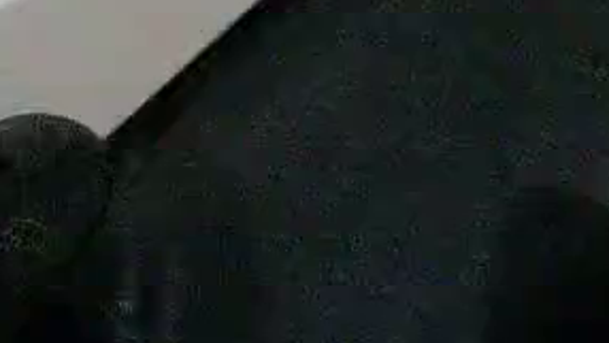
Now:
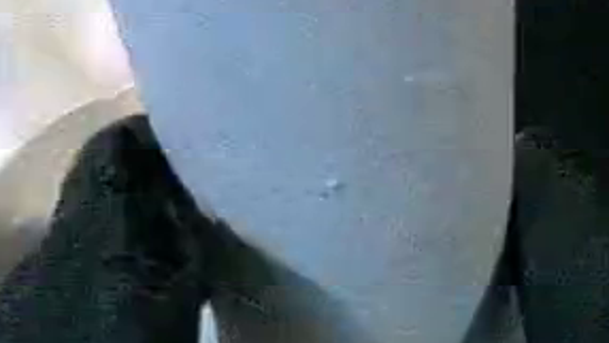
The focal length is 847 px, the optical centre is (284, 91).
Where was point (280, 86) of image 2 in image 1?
out of view
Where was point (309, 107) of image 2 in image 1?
out of view
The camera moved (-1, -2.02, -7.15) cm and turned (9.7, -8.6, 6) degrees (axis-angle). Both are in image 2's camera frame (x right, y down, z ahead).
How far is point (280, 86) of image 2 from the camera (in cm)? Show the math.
Same point in image 1: out of view, so can't triangulate
Estimated depth: about 8.0 cm
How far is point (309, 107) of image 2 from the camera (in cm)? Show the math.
Same point in image 1: out of view, so can't triangulate
Estimated depth: about 8.1 cm
